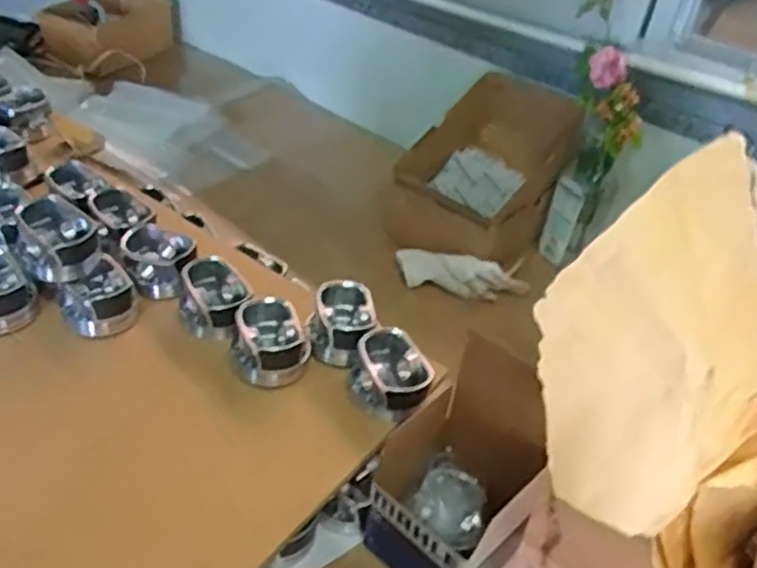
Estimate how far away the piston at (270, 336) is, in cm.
68.3
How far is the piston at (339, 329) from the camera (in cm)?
70.9
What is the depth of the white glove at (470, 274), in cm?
87.8
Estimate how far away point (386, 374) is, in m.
0.633
